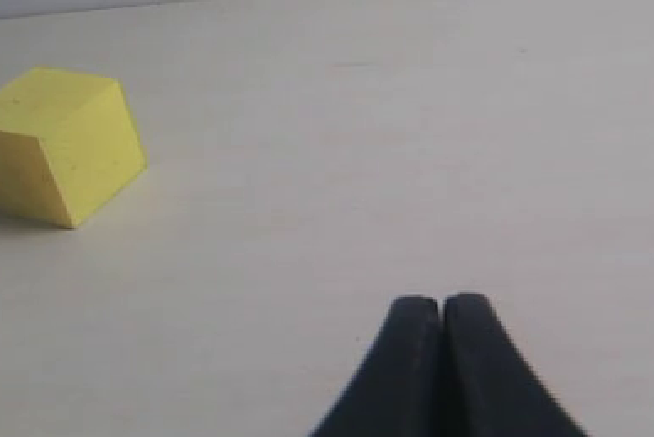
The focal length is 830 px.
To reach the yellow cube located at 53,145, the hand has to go left.
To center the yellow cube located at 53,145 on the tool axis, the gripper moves 18.9 centimeters to the left and 8.4 centimeters down.
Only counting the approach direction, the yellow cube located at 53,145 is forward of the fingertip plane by 29.4 centimeters.
